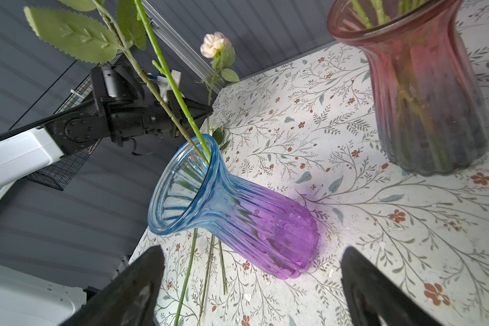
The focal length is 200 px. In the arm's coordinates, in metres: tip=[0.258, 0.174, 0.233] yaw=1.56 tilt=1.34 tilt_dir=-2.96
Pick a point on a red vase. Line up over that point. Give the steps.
Red vase: at (432, 117)
Spot straight below the gripper: (377, 315)
Error right in the image ≈ 0.129 m
Error up in the image ≈ 0.115 m
Image right, in the arm's axes = (cos(yaw), sin(yaw)) = (cos(1.56), sin(1.56)) = (0.011, 1.000)
Image up, in the arm's axes = (-sin(yaw), cos(yaw)) = (-1.000, 0.011)
Move = error right · image right + error up · image up = 0.129 · (0.011, 1.000) + 0.115 · (-1.000, 0.011) = (-0.114, 0.130) m
New position = tip + move = (0.258, 0.174) + (-0.114, 0.130) = (0.144, 0.304) m
Length of the move = √((-0.114)² + 0.130²) = 0.173 m
Lined up before the move (within 0.02 m)? 0.173 ≥ 0.02, so no
